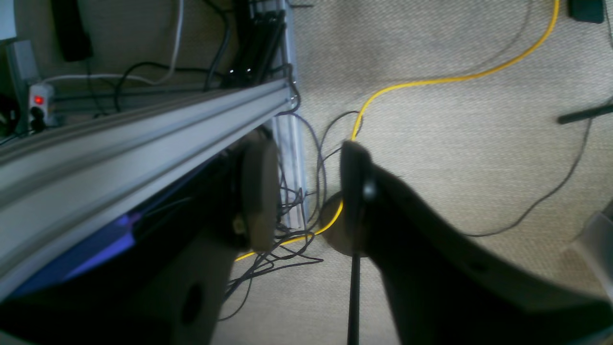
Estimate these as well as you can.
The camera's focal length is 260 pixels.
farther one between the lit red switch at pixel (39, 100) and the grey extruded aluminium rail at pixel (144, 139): lit red switch
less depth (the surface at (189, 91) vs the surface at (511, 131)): surface at (511, 131)
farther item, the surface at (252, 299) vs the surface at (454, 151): surface at (252, 299)
